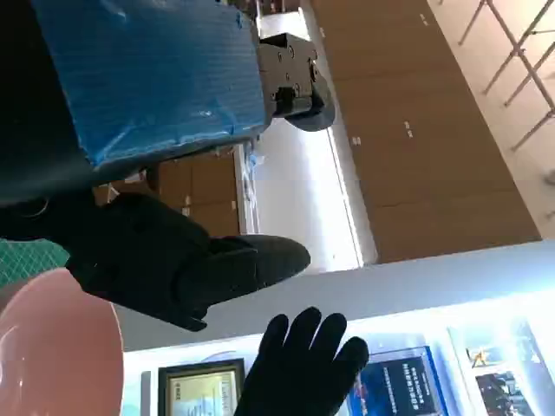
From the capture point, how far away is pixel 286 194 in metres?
2.304

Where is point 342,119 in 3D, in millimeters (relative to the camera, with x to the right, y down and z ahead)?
(451, -625, 2332)

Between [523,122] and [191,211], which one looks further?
[523,122]

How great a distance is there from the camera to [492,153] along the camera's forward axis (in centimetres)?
209.4

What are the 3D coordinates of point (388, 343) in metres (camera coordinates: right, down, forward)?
(0.350, 0.419, 1.060)

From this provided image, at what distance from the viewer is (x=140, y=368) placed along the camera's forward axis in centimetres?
103.5

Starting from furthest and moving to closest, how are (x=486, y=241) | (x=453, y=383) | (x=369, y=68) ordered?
(x=369, y=68), (x=486, y=241), (x=453, y=383)

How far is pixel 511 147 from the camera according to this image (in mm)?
2571

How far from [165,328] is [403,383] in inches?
28.23

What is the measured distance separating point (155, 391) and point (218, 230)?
919mm

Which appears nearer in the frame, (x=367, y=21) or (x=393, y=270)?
(x=393, y=270)

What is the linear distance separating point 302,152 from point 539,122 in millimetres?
1852

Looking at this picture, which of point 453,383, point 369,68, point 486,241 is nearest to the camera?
point 453,383

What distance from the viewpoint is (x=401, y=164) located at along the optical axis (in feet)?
6.926

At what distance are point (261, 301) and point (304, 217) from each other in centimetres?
129.4

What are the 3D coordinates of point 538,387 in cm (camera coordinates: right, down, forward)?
(74.8, 50.8, 96.4)

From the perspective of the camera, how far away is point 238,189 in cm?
193.7

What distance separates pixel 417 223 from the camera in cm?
191.3

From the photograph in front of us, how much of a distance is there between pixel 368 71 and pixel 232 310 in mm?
2199

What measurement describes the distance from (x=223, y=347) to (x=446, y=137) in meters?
1.936

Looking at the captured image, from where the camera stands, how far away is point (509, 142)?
2.597 metres

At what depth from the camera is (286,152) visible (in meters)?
2.463

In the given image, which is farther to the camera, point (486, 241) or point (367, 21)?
point (367, 21)
